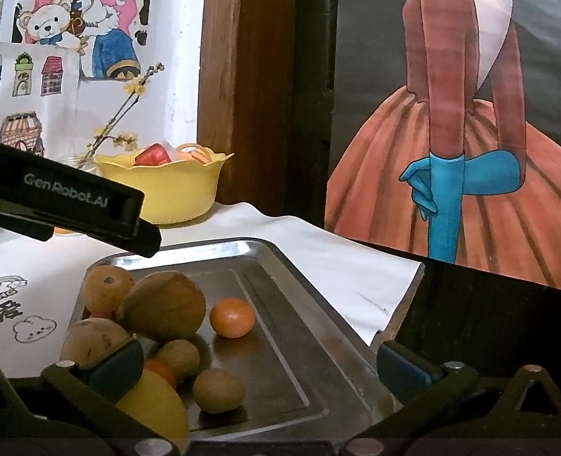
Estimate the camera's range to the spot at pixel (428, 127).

~66.7 cm.

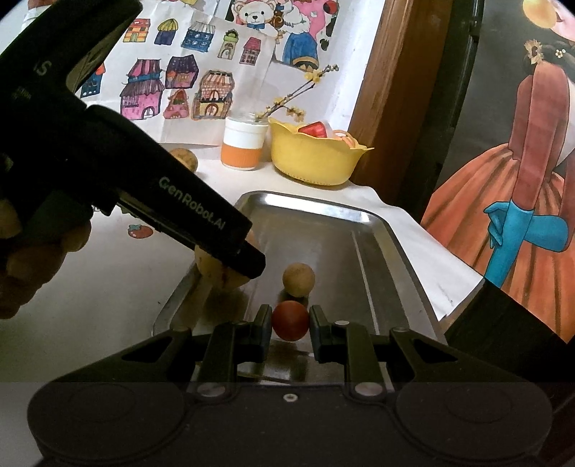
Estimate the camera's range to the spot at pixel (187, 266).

~21.7 cm.

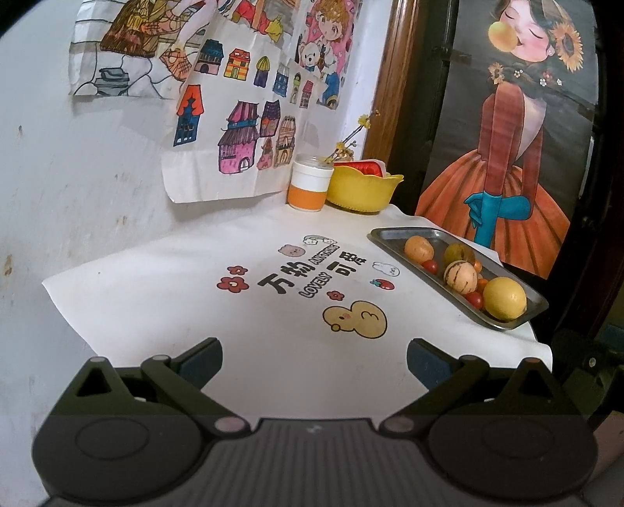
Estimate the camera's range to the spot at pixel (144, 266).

~26.5 cm.

